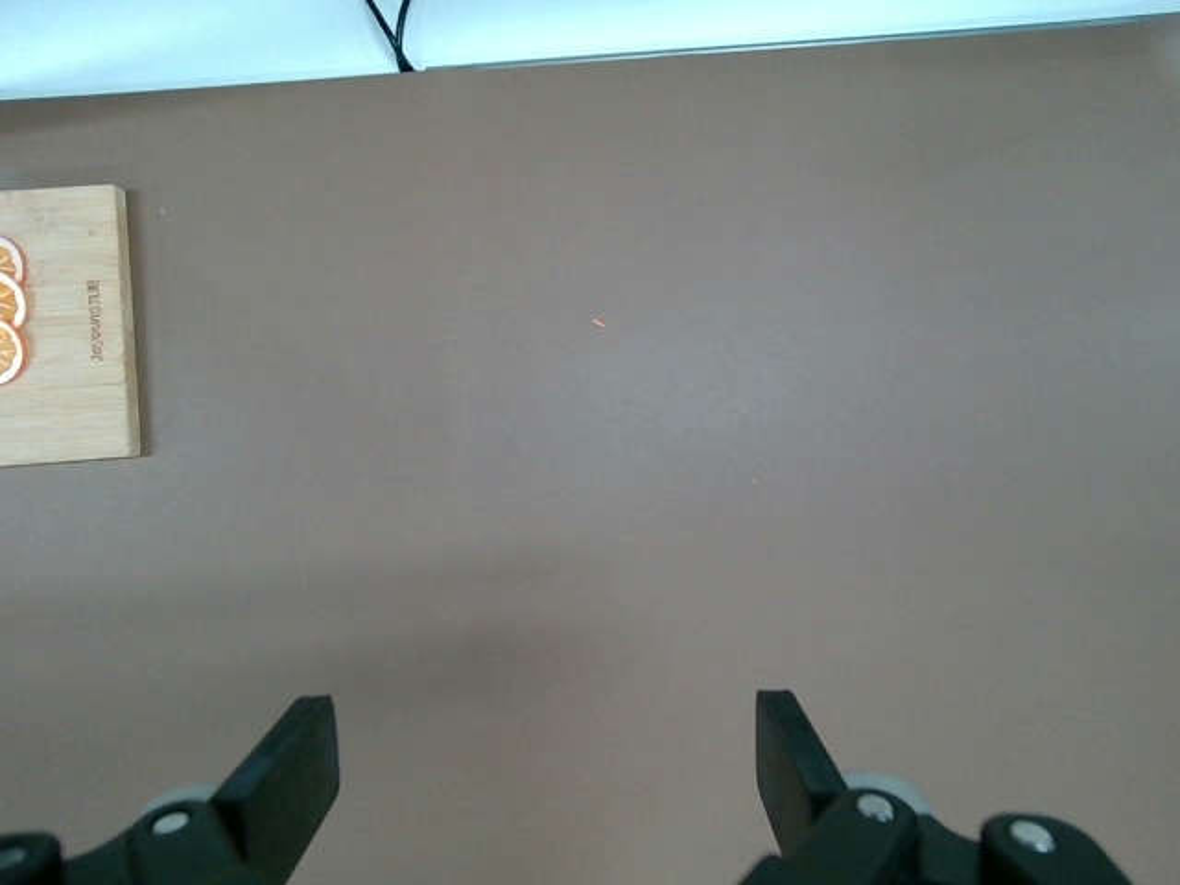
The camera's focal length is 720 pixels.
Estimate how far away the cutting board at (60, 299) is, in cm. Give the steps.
Real size: about 23.6 cm
Edge pixels: (54, 188), (71, 460)
Size in pixels = sqrt((71 - 54)^2 + (460 - 188)^2) = 273 px
Distance = focal length * real size / size in pixels = 720 * 23.6 / 273 = 62.2 cm
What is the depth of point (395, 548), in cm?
62.9
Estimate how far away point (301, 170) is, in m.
0.634
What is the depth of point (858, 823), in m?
0.100
